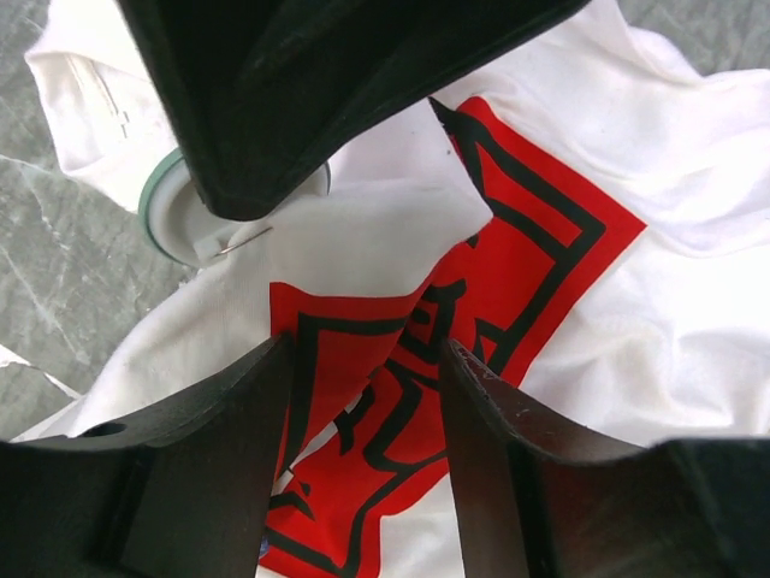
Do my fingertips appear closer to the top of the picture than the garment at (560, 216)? no
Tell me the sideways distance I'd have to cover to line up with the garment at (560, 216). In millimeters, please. right by 81
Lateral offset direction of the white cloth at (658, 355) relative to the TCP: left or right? right
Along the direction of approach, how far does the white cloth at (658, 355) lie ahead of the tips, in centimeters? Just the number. 2.7
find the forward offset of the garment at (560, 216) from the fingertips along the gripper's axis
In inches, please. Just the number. 2.9
